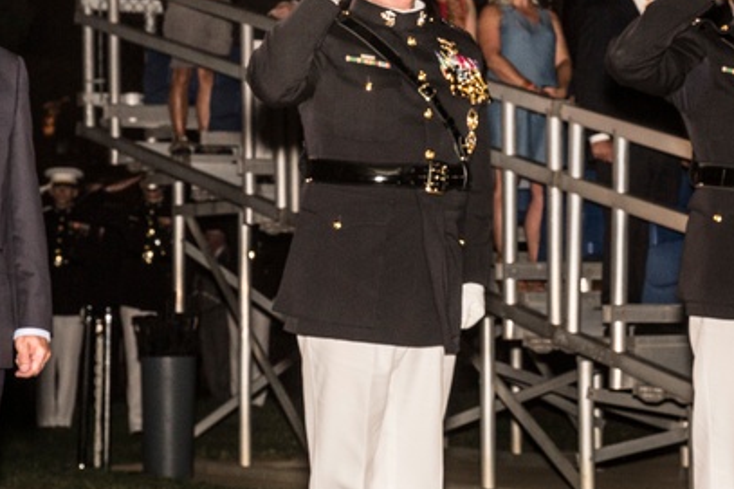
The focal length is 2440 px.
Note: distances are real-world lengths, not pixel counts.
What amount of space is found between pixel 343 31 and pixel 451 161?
1.71ft

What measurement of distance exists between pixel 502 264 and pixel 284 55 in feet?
19.6

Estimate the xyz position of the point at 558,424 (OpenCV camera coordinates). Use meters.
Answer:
(1.38, 1.30, 17.59)

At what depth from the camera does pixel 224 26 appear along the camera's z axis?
15288 mm

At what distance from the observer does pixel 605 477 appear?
1460cm

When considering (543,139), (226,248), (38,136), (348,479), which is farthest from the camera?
(38,136)

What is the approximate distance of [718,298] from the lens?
7985 millimetres

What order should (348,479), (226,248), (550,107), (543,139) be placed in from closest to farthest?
(348,479) < (550,107) < (543,139) < (226,248)

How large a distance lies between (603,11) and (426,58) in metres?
6.31

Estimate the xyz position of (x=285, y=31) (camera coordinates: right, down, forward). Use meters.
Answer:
(-0.24, -0.63, 7.20)

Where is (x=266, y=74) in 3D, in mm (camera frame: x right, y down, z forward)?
(-299, -503, 7269)

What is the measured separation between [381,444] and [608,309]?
4.82 metres

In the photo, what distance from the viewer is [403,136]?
743 cm

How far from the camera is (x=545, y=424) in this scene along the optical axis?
17.7 m

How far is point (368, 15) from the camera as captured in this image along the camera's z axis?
7513 millimetres

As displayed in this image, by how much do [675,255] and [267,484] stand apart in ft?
9.37

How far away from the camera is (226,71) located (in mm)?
13305

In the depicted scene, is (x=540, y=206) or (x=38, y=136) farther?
(x=38, y=136)

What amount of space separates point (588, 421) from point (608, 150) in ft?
5.17

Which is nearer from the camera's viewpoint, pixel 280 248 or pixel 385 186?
pixel 385 186

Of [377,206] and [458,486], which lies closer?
[377,206]

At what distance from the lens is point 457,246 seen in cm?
752

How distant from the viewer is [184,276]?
15.6 m
